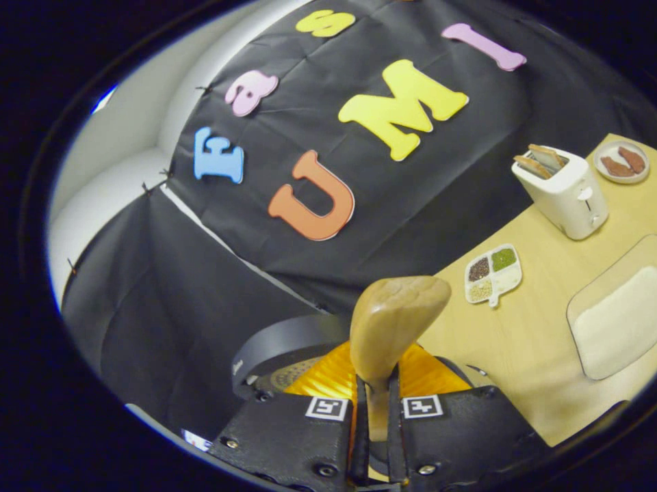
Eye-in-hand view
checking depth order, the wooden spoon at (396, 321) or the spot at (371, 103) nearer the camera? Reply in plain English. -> In the depth comparison of the wooden spoon at (396, 321) and the spot at (371, 103), the closer one is the wooden spoon at (396, 321).
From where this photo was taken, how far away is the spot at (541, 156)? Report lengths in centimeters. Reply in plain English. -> In this image, the depth of the spot at (541, 156) is roughly 27.0 cm.
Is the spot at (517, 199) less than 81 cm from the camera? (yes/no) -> Yes.
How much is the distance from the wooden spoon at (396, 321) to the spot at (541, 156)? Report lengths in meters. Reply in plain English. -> The vector from the wooden spoon at (396, 321) to the spot at (541, 156) has a length of 0.554 m.
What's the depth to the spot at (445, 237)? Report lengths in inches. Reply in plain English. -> In this image, the depth of the spot at (445, 237) is roughly 25.6 in.
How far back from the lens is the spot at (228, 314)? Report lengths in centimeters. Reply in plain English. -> The spot at (228, 314) is at a depth of 87.3 cm.
